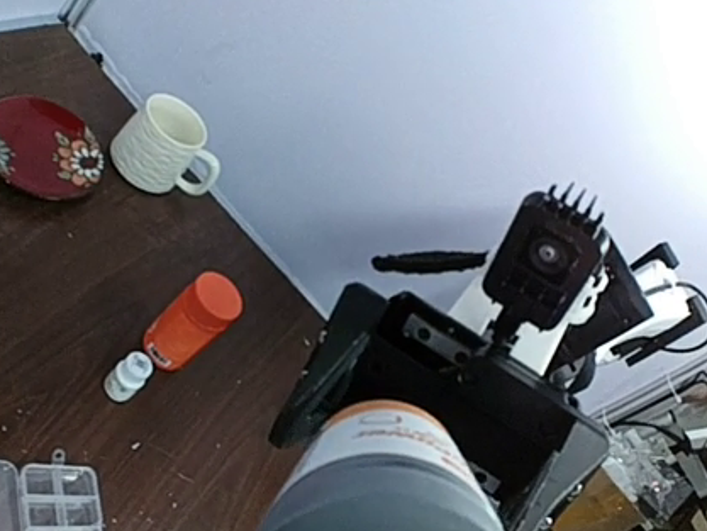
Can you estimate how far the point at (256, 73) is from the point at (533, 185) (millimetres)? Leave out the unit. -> 402
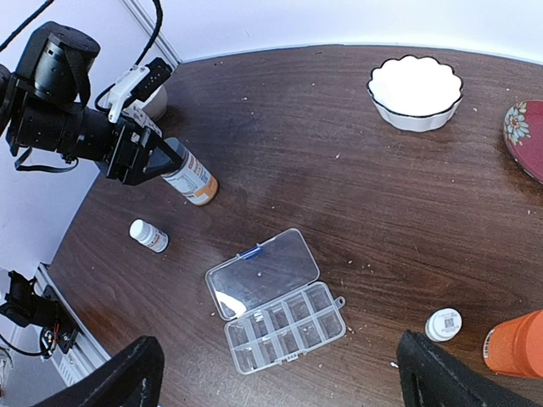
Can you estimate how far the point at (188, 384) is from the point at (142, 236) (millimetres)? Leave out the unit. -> 216
